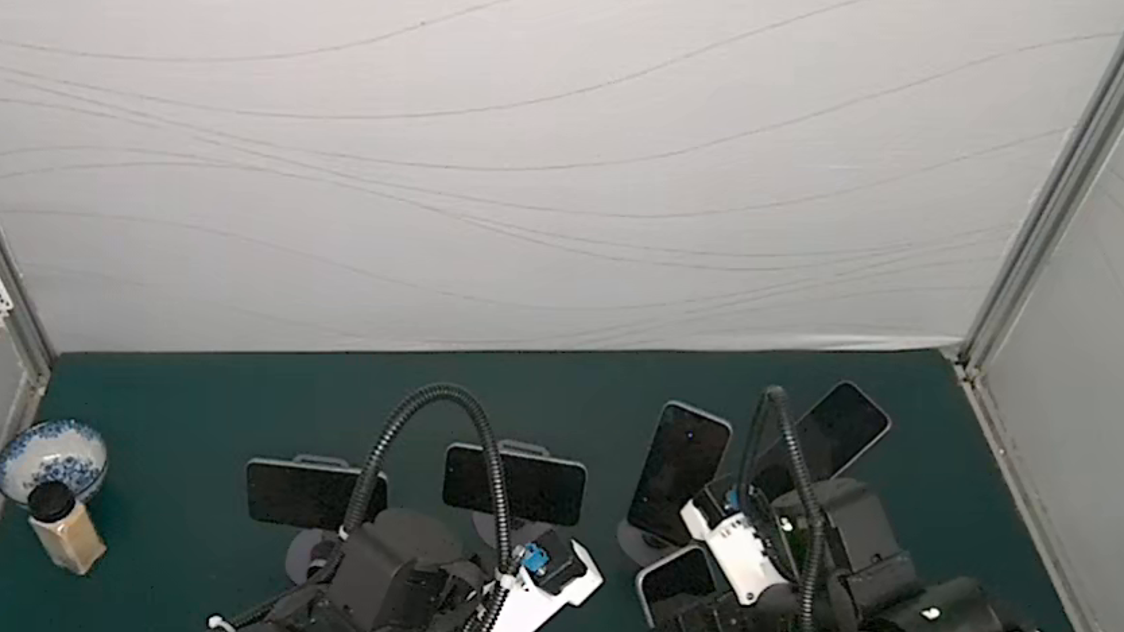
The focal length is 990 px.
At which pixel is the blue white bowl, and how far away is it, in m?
(69, 452), 1.110 m
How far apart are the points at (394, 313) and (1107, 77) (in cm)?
79.9
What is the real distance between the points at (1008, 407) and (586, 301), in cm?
55.0
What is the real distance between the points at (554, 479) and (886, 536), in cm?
40.8
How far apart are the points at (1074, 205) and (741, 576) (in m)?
0.672
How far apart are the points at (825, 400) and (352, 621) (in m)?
0.633
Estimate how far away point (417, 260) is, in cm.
115.3
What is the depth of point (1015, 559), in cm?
107.5
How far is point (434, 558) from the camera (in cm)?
58.5
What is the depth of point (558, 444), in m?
1.000
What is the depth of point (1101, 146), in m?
1.026
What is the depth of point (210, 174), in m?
1.060
